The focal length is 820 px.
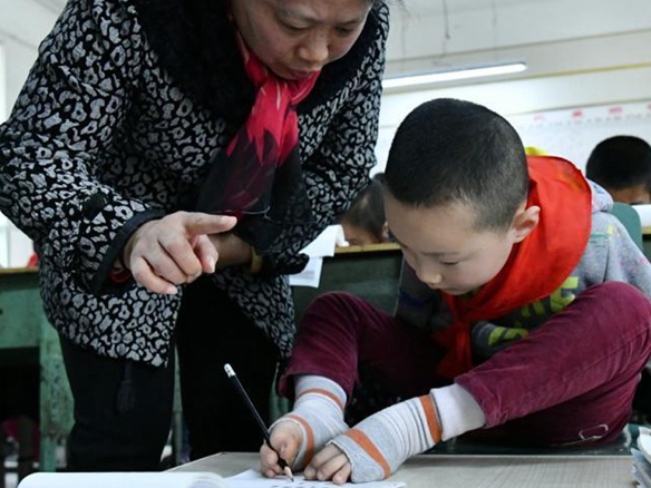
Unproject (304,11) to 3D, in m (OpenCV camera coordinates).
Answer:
(-0.02, -0.25, 0.90)

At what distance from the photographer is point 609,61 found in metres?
6.19

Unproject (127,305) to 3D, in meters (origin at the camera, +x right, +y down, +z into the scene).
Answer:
(-0.25, 0.08, 1.06)

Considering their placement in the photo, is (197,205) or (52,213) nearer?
(52,213)

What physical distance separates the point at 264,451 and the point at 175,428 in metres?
1.76

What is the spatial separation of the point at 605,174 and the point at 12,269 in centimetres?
190

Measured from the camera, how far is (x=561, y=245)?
1.07 metres

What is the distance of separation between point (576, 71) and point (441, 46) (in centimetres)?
110

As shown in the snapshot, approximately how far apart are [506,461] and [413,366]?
1.13 feet

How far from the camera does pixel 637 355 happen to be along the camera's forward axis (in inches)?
38.6

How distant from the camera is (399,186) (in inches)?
40.6

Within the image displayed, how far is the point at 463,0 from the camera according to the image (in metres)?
6.41

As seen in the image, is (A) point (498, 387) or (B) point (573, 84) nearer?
(A) point (498, 387)

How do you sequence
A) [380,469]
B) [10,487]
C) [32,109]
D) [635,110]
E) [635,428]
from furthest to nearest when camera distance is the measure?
[635,110] → [10,487] → [635,428] → [32,109] → [380,469]

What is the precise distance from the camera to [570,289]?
1109 millimetres

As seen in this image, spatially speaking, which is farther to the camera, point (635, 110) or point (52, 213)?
point (635, 110)

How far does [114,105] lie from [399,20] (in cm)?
583

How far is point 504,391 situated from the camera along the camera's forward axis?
2.94 feet

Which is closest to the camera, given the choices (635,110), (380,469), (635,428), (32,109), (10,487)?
(380,469)

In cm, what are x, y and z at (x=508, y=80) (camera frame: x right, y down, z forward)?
(146, -129, 647)

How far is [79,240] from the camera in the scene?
89cm

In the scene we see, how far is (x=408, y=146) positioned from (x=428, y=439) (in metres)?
0.37

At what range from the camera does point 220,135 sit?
1086 millimetres
